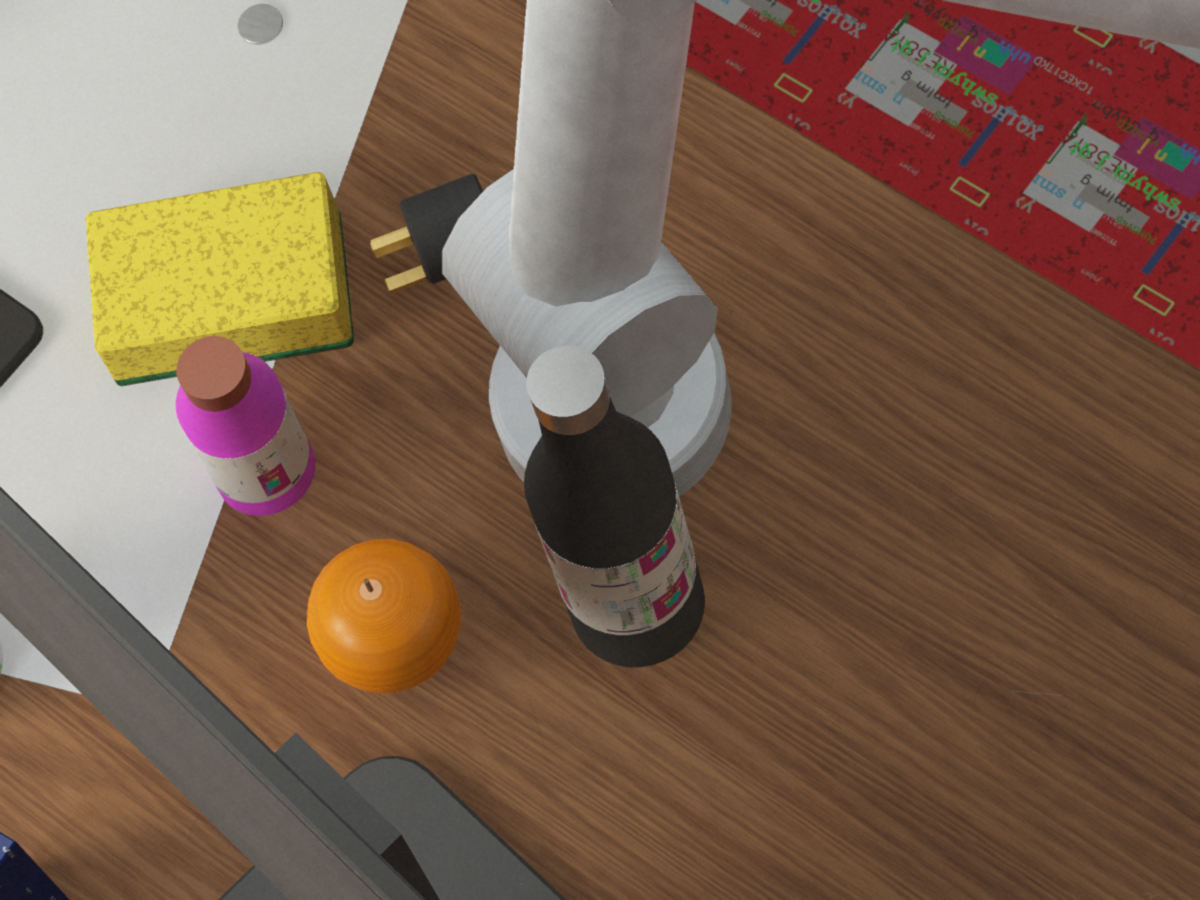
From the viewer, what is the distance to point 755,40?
8.720 feet

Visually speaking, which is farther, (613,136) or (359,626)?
(359,626)

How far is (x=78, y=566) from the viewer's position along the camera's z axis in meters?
1.05

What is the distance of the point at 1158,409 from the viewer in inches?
60.36

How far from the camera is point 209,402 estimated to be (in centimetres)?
147.8

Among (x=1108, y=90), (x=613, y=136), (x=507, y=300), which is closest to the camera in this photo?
(x=613, y=136)

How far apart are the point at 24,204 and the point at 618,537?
0.41 metres

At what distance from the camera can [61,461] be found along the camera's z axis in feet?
5.22

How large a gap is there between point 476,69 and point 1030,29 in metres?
1.06

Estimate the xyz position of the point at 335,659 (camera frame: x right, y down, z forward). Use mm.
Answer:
(-114, 90, 1487)

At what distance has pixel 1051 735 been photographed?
147.8 cm

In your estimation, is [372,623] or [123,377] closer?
[372,623]

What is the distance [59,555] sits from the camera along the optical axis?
1051 millimetres

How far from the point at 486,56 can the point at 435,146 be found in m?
0.05

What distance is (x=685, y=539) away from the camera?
1450mm

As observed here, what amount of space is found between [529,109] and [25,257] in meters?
0.40

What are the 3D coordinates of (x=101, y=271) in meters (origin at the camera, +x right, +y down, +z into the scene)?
(-0.228, -0.082, 1.585)
